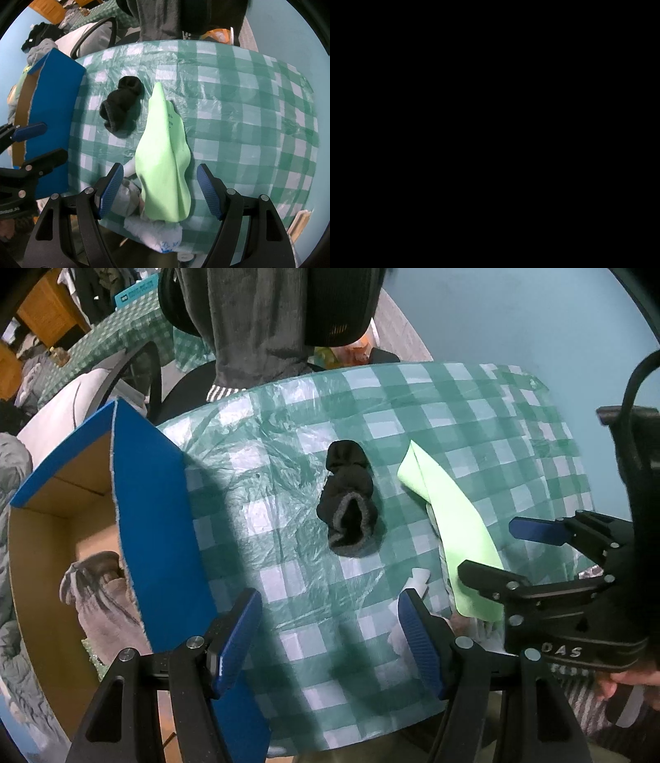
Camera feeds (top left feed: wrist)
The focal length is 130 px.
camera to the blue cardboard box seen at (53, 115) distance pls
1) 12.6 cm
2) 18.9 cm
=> 2
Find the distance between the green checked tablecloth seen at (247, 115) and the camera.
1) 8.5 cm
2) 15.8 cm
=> 2
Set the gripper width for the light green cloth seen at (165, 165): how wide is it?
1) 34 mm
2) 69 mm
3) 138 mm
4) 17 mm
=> 2
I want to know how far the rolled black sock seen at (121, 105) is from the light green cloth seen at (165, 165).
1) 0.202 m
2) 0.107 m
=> 2
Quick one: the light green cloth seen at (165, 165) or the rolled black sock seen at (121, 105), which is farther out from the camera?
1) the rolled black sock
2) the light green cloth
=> 1
